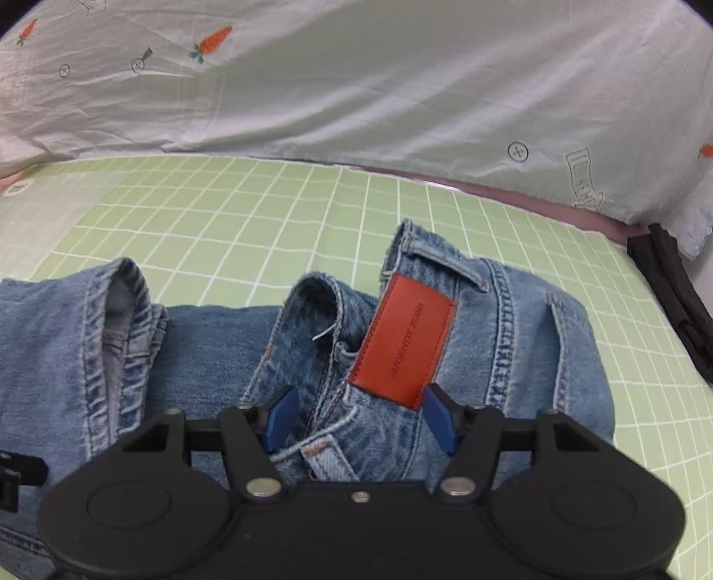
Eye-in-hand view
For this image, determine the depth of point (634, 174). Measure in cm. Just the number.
35.3
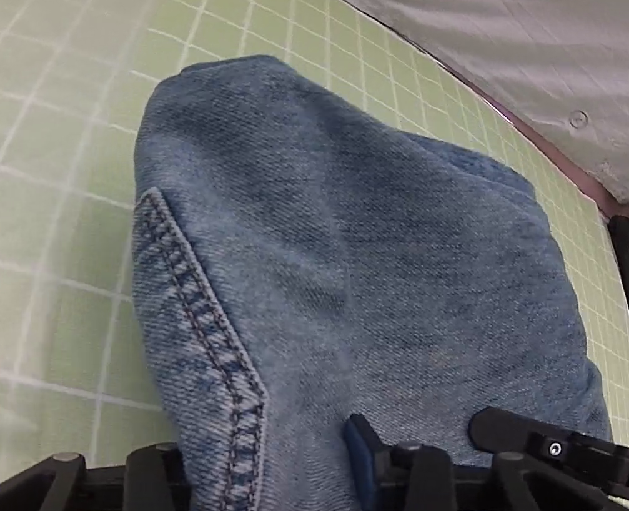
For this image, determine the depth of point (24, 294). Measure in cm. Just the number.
17.4
